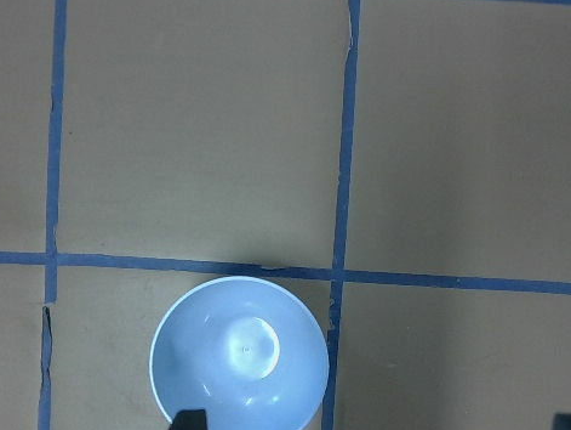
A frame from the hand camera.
1. Distance of point (260, 254) from the lens?
A. 18.8 in
B. 13.1 in
C. 9.1 in
A.
2. What's the z-distance of point (524, 221) from the camera?
A. 38.4 in
B. 8.6 in
C. 18.1 in
C.
3. So how far away from us is point (211, 242) in this picture?
A. 12.3 in
B. 18.8 in
B.
4. what is distance of point (462, 203) to the camera
A. 18.2 in
B. 37.8 in
A.
